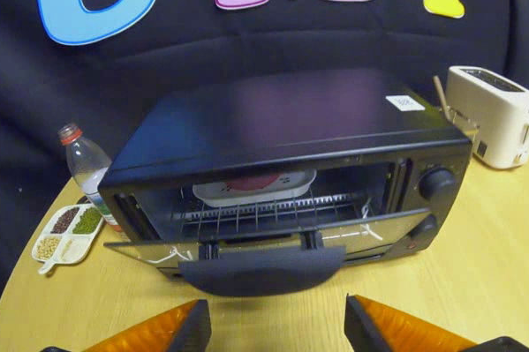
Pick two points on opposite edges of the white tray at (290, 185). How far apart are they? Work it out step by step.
Real span ≈ 13.4 cm
Edges: (199, 197), (311, 182)
Apparent span = sqrt((311 - 199)^2 + (197 - 182)^2) = 113 px
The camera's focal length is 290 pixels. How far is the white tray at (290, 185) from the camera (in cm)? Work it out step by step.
Distance from the camera = focal length * real span / apparent span = 290 * 13.4 / 113 = 34.4 cm
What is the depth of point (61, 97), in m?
0.580
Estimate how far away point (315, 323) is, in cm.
27.0
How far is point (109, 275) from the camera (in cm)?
33.8
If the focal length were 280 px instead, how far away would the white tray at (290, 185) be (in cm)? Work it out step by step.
Distance from the camera = focal length * real span / apparent span = 280 * 13.4 / 113 = 33.2 cm
